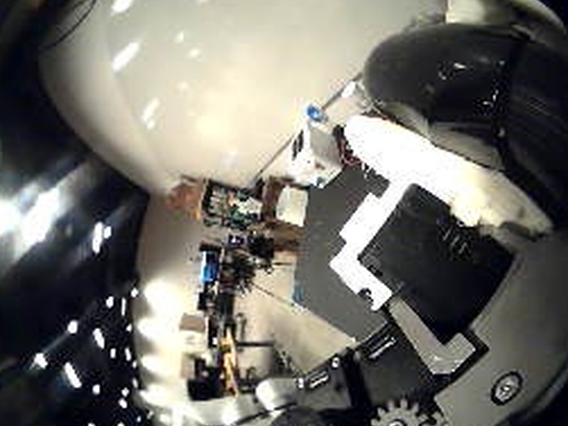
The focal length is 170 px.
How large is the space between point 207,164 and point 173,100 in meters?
0.931

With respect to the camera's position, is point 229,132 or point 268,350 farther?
point 268,350

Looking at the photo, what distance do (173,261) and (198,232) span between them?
4.217 feet

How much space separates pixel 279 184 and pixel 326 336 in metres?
1.652

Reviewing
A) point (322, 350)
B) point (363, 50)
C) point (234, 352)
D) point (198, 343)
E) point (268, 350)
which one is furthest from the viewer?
point (198, 343)

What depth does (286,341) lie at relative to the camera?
2238mm

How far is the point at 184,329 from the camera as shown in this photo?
4.440m

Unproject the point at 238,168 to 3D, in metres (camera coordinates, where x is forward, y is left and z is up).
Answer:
(1.752, 0.478, 0.453)

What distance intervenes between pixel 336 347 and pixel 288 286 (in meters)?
1.290

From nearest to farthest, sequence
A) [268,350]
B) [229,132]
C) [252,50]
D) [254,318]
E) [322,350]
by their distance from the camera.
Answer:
[252,50], [229,132], [322,350], [268,350], [254,318]

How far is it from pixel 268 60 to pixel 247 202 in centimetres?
114.0

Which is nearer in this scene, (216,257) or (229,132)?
(229,132)

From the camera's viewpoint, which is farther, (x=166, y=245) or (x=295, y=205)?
(x=166, y=245)

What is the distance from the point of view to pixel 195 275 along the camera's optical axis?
206.77 inches

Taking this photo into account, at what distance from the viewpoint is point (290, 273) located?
8.780 feet

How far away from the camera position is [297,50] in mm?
489

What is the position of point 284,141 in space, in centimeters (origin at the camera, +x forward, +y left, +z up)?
(113.4, 0.8, 49.0)

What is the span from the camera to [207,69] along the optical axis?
2.065 ft

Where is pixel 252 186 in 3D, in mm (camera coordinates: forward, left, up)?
(2246, 420, 337)

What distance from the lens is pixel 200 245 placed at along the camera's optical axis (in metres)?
5.187

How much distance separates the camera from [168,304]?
4774 millimetres

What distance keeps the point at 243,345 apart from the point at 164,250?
167.72 inches

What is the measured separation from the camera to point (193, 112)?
971mm
